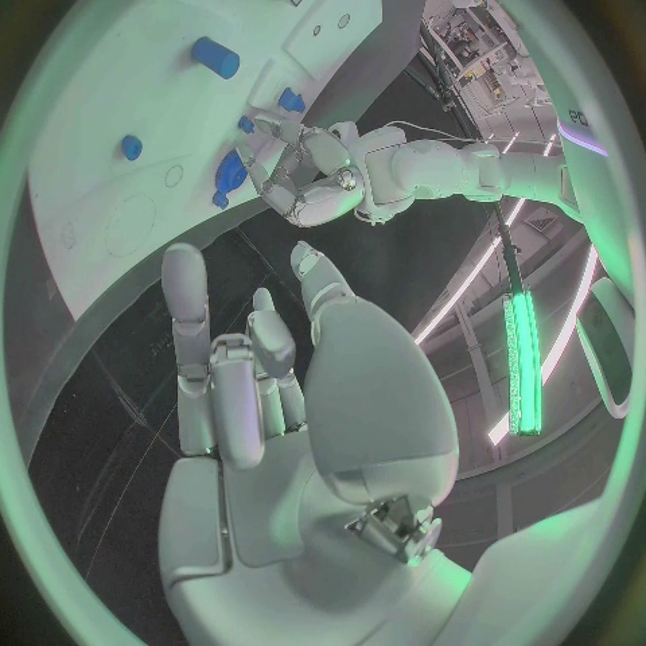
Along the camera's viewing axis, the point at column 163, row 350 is 56.0 cm out.
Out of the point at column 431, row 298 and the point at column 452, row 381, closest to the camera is the point at column 431, row 298.
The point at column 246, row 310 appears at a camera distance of 83.4 cm.
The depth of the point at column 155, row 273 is 20.8 cm.
